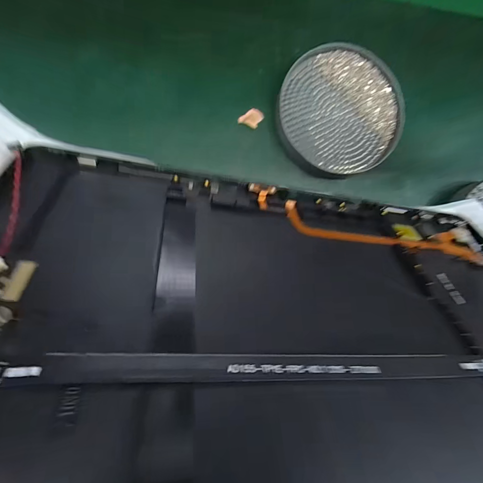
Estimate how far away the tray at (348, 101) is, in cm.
26.1
